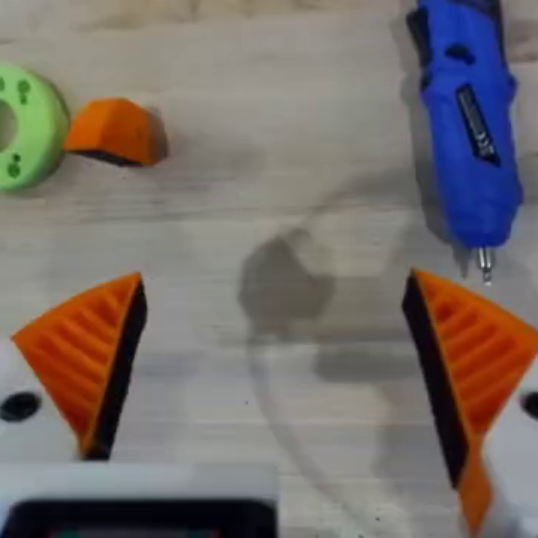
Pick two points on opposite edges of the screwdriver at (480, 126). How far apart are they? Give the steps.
True size ≈ 4.5 cm
Edge pixels: (430, 135), (510, 121)
Apparent size = sqrt((510 - 430)^2 + (135 - 121)^2) = 81 px
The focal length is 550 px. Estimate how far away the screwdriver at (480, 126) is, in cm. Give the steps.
Depth = focal length * true size / apparent size = 550 * 4.5 / 81 = 30.6 cm
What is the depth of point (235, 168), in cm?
37.6
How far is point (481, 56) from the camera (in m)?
0.315
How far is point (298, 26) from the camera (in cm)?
36.6
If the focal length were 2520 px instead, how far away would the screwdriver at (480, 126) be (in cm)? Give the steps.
Depth = focal length * true size / apparent size = 2520 * 4.5 / 81 = 140.0 cm
